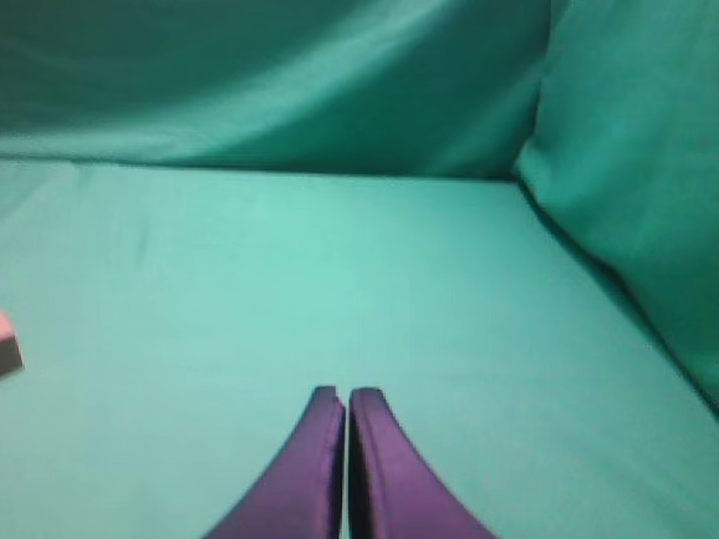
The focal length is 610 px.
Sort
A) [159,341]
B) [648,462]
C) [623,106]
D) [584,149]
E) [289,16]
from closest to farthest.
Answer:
[648,462]
[159,341]
[623,106]
[584,149]
[289,16]

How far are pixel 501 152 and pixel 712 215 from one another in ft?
1.226

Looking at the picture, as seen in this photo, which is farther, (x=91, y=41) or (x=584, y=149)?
(x=91, y=41)

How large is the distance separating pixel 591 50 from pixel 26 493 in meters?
0.544

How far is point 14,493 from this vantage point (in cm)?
30.9

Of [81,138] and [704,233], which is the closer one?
[704,233]

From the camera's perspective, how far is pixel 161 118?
28.56 inches

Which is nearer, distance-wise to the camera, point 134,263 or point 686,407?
point 686,407

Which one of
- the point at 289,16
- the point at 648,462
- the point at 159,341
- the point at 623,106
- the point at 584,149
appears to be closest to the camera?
the point at 648,462

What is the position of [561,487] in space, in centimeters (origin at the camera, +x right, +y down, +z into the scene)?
(10.7, 11.6, 33.3)

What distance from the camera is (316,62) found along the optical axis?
2.242 feet

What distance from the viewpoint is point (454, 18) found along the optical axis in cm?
65.2

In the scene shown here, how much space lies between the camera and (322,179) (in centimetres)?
70.0

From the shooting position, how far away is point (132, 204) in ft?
2.023

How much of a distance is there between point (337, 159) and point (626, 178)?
352 mm

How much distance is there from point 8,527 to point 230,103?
524 millimetres

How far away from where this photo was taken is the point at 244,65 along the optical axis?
69.0 centimetres

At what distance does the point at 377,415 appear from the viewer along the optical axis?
0.334 feet

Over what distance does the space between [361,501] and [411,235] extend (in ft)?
1.653

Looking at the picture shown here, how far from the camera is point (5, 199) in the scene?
610 millimetres

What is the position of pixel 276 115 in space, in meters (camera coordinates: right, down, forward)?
(-0.097, -0.181, 0.710)

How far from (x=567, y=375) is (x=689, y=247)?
4.50 inches

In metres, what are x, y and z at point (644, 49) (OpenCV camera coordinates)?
(0.217, -0.168, 0.467)
